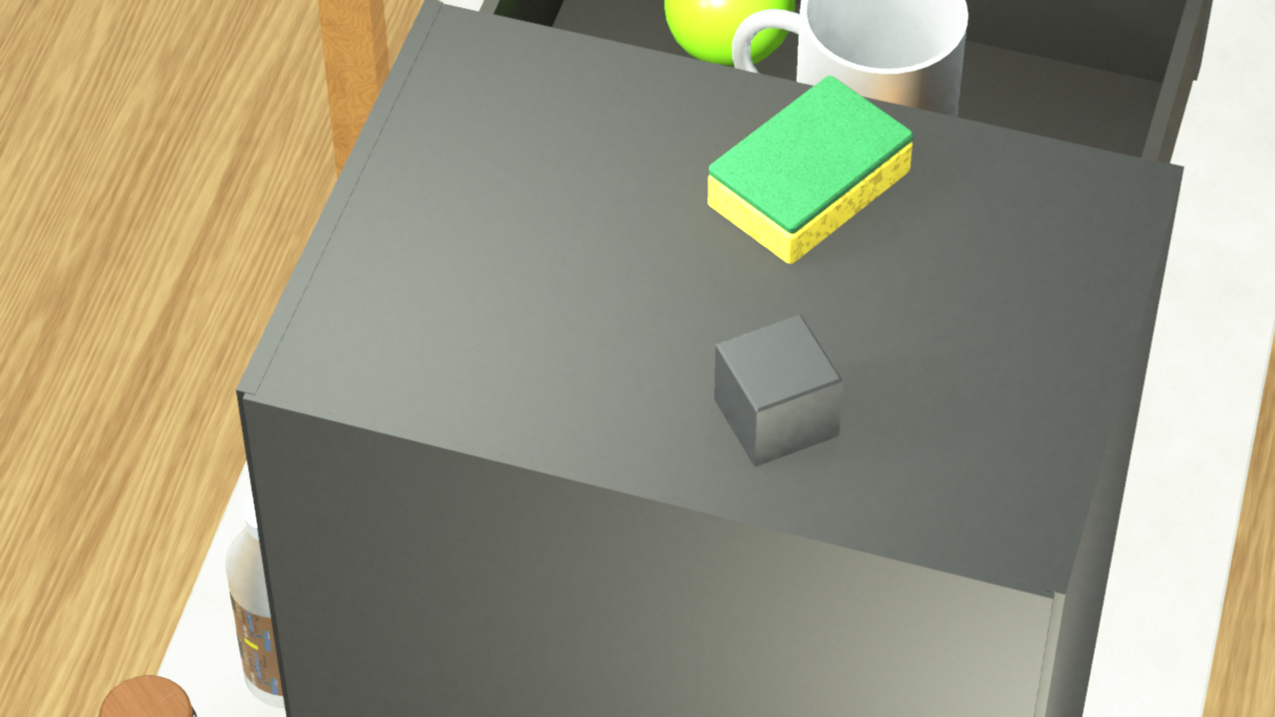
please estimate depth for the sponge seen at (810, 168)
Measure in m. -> 1.64
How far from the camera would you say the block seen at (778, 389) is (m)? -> 1.53
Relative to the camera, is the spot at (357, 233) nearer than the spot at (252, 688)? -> yes
